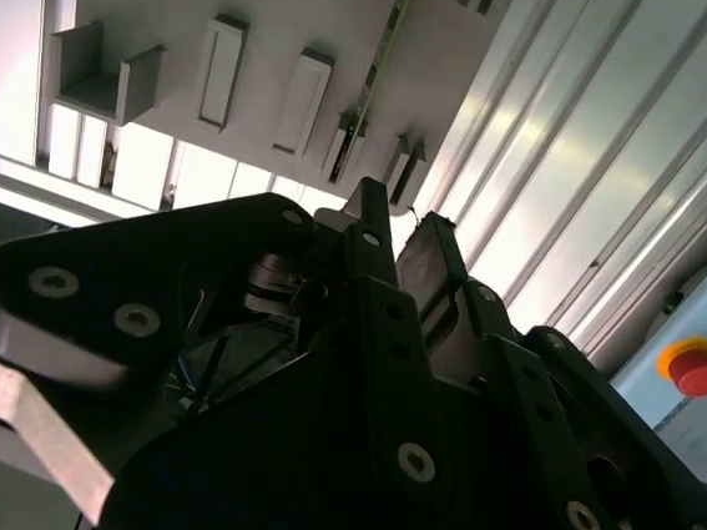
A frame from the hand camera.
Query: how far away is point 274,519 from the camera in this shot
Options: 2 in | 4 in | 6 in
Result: 2 in
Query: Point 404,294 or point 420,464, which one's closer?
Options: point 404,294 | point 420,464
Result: point 420,464
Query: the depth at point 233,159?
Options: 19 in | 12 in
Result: 12 in
